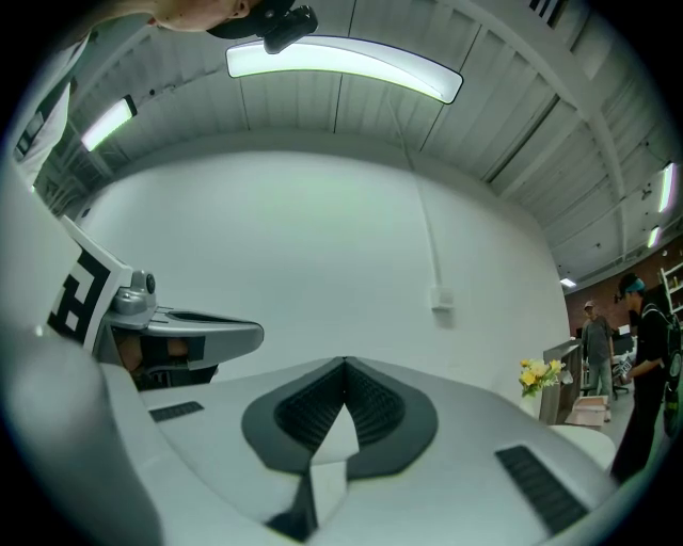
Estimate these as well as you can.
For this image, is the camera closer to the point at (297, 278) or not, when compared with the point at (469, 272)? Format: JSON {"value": true}
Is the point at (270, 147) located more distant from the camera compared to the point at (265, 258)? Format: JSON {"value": true}
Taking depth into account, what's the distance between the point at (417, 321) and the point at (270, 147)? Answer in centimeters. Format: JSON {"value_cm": 124.1}
